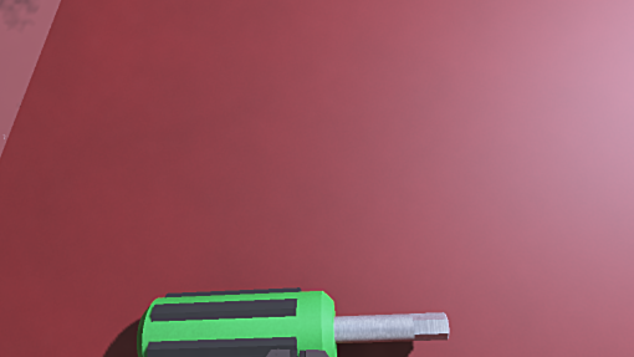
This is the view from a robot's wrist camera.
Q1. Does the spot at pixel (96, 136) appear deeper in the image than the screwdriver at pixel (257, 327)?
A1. Yep.

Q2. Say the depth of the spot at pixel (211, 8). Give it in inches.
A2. 7.6

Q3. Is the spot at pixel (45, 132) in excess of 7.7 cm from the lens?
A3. Yep.

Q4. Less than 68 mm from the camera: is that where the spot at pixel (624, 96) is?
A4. Nope.

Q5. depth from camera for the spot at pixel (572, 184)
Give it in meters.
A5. 0.161

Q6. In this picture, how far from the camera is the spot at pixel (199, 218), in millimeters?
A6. 169

